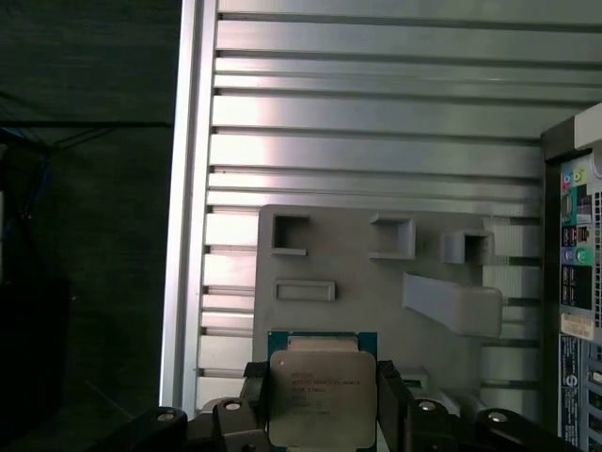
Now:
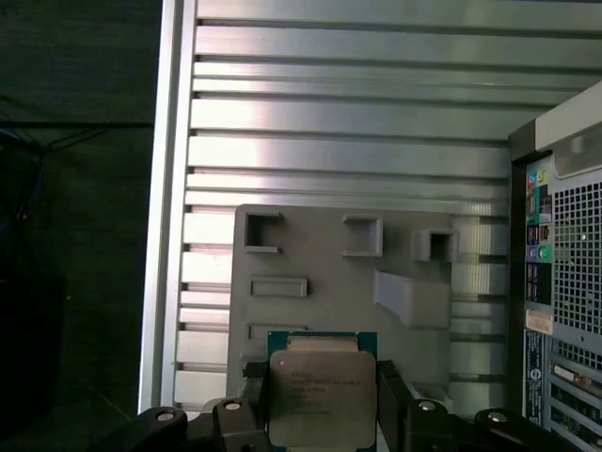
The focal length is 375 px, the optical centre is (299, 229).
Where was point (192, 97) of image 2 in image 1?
[213, 94]
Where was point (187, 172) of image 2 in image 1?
[208, 172]
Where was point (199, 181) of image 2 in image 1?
[221, 180]
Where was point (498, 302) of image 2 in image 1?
[530, 306]
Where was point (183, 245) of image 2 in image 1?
[204, 247]
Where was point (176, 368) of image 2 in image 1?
[198, 374]
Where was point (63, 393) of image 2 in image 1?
[69, 394]
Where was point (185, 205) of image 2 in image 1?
[207, 206]
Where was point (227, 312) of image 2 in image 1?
[250, 316]
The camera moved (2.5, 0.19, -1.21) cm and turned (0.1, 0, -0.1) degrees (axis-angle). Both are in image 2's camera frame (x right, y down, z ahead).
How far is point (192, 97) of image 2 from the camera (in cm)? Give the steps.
In image 1: (213, 94)
Lens distortion: small
With the camera's turn undone = (213, 94) rotated by (-0.1, 0, 0.1) degrees = (213, 95)
Parallax in x = 213 - 192 = 21 px
Pixels from centre = 213 - 299 = -86 px
Depth = (focal length * move right - pixels from centre * move ahead) / parallax = (375 * 2.5 - (-86) * (-1.21)) / 21 = (937.5 - 104.06) / 21 = 833.44 / 21 = 39.7 cm
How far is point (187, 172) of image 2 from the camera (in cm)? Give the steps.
In image 1: (208, 172)
Lens distortion: small
With the camera's turn undone = (208, 172) rotated by (-0.1, 0, 0.1) degrees = (208, 173)
Parallax in x = 208 - 187 = 21 px
Pixels from centre = 208 - 299 = -91 px
Depth = (focal length * move right - pixels from centre * move ahead) / parallax = (375 * 2.5 - (-91) * (-1.21)) / 21 = (937.5 - 110.11) / 21 = 827.39 / 21 = 39.4 cm
